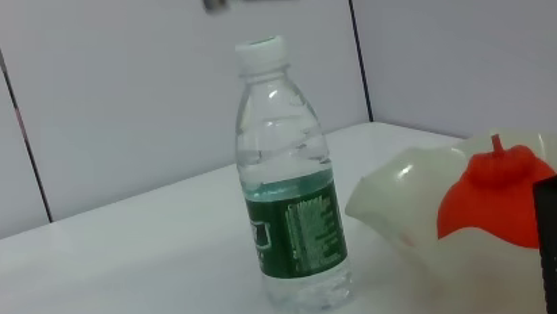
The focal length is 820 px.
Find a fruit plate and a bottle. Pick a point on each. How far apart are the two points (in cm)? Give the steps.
Fruit plate: at (471, 270), depth ≈ 48.3 cm
Bottle: at (284, 161), depth ≈ 50.6 cm
Difference across the image ≈ 12.5 cm
Depth difference = 50.6 - 48.3 = 2.3 cm
Distance = √(difference across the image² + depth difference²) = √(12.5² + 2.3²) = 12.7 cm
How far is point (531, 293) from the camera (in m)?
0.47
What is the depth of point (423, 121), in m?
0.90
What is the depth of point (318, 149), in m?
0.51
